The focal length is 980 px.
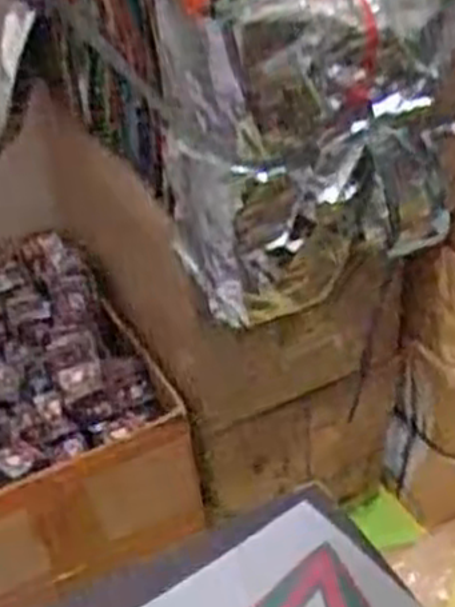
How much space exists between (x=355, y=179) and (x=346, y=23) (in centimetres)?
17.8

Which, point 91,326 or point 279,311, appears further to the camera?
point 91,326

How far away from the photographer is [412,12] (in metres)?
1.065

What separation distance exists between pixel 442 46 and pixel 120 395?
26.78 inches

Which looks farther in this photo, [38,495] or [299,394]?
[299,394]

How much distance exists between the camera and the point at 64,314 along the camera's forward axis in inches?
61.93

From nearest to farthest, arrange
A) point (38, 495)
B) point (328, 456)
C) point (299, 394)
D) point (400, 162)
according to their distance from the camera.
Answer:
1. point (400, 162)
2. point (38, 495)
3. point (299, 394)
4. point (328, 456)

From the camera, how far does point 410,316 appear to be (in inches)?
57.84

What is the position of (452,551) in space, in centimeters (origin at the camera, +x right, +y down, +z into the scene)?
(39.8, 43.9, 166.8)

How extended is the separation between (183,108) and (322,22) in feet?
0.628

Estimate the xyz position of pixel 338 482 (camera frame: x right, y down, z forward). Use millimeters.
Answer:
(202, 327, 1756)

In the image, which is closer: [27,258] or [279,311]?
[279,311]

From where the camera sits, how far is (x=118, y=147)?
1419 mm

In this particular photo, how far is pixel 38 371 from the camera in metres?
1.461

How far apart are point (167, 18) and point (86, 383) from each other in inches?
22.93

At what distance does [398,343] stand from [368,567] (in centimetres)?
72.4

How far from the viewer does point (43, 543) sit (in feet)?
4.567

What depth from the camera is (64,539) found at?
140.6cm

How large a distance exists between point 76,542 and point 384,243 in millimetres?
616

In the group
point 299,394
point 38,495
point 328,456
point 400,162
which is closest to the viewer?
point 400,162

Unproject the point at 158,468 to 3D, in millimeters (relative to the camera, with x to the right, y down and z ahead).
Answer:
(-100, 238, 1402)

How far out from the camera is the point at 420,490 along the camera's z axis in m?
1.771

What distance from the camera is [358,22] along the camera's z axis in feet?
3.425
